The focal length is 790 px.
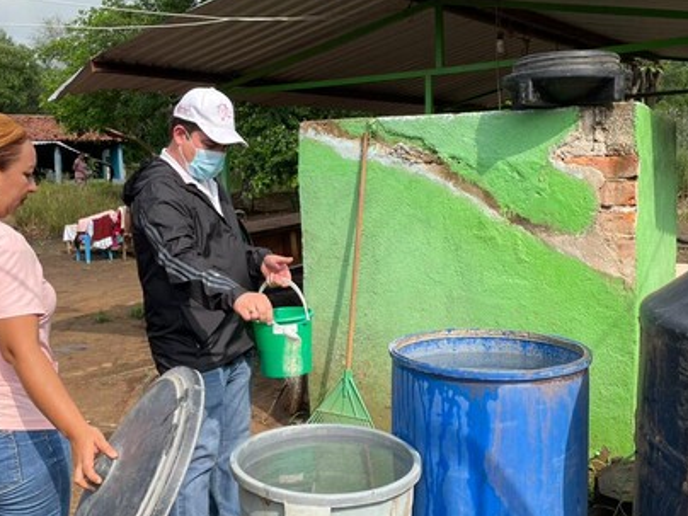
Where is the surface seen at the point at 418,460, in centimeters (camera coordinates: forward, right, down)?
(232, 22, 59)

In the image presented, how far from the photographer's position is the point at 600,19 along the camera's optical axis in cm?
632

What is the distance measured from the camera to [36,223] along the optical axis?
1873cm

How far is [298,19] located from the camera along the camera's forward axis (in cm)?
591

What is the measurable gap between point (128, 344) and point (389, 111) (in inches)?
192

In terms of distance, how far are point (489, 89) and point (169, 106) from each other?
296 inches

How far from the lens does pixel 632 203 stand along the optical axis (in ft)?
11.7

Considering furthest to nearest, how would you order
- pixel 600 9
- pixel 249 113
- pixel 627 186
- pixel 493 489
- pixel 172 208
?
pixel 249 113 → pixel 600 9 → pixel 627 186 → pixel 172 208 → pixel 493 489

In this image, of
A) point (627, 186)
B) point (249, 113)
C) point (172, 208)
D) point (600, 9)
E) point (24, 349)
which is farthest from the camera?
point (249, 113)

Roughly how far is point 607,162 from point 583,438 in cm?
159

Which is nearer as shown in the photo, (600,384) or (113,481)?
(113,481)

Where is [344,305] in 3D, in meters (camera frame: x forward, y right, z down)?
(4.52, 0.00, 0.27)

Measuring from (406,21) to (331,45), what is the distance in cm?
71

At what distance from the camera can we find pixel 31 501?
2.05 metres

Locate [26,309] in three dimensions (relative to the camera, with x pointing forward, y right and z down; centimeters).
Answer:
(188, -76, 12)

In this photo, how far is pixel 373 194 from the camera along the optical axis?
14.2 ft

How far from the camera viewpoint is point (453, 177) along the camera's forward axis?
4.04m

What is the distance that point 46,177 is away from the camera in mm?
29236

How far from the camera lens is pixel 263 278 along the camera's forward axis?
321 centimetres

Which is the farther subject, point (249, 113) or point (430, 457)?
point (249, 113)

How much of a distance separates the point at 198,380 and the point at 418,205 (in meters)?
2.15

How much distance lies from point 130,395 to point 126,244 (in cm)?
1011

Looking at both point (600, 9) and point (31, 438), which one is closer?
point (31, 438)
